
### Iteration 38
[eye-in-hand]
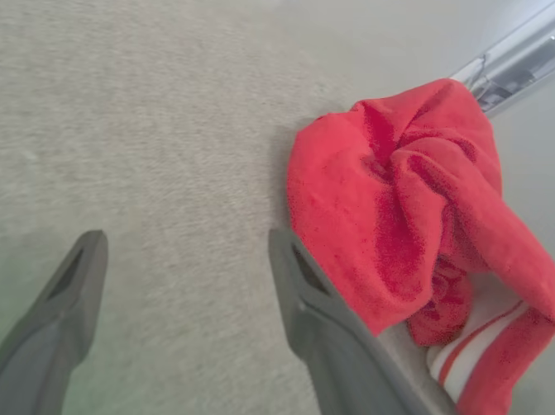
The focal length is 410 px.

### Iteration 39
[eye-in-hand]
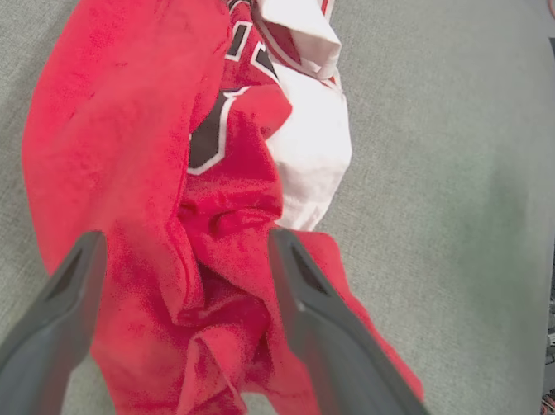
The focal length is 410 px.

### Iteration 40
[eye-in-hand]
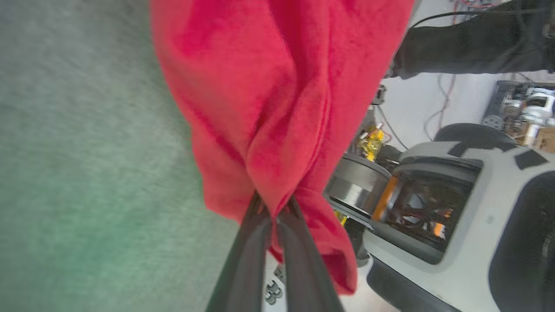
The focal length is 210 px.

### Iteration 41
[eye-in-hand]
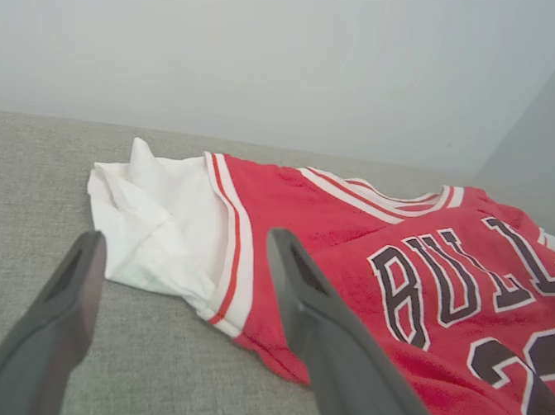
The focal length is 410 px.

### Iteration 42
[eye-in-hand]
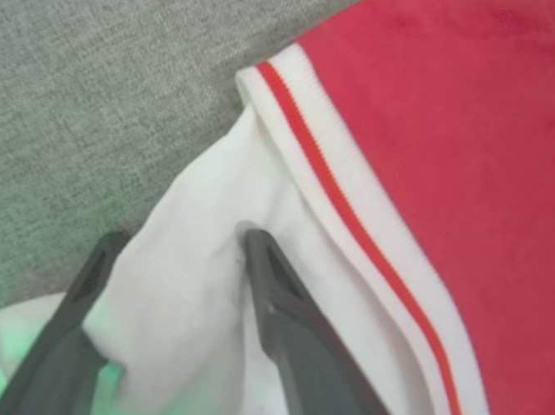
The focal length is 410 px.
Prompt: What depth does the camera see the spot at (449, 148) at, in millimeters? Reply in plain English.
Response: About 112 mm from the camera.

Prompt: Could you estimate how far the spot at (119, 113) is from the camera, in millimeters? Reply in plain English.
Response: Around 101 mm.

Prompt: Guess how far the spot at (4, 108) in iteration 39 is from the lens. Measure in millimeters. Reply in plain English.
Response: Somewhere near 199 mm.

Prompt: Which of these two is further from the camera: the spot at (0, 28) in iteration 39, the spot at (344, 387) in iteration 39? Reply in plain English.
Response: Looks like the spot at (0, 28) in iteration 39.

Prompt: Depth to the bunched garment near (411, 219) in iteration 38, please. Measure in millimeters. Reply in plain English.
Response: That's 211 mm.

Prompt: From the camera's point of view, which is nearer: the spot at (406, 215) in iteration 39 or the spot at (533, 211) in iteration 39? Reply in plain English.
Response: The spot at (406, 215) in iteration 39 is the nearer one.

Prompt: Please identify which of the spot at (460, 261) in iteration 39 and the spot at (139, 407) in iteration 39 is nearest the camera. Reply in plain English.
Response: The spot at (139, 407) in iteration 39 is the nearer one.

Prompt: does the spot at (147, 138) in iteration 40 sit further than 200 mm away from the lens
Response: nope

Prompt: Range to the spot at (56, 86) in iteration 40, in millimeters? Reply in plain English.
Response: Estimated at 64 mm.

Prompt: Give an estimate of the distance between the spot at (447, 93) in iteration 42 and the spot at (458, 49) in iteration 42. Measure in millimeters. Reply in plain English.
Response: Just about 15 mm.

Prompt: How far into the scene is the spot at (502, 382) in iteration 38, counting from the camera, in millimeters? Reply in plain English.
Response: The depth is 223 mm.

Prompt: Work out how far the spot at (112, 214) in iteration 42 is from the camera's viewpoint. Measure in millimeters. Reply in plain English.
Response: Estimated at 101 mm.

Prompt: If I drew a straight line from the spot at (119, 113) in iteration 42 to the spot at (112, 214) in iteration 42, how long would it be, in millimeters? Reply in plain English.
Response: 27 mm

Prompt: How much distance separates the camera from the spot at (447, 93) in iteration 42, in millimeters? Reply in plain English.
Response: Looks like 119 mm.

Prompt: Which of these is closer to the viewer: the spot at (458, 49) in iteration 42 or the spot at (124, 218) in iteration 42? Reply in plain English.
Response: The spot at (124, 218) in iteration 42 is the nearer one.

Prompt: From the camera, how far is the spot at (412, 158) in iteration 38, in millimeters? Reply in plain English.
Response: 226 mm from the camera.

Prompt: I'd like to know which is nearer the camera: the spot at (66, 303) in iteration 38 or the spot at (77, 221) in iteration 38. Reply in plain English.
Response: The closer one is the spot at (66, 303) in iteration 38.

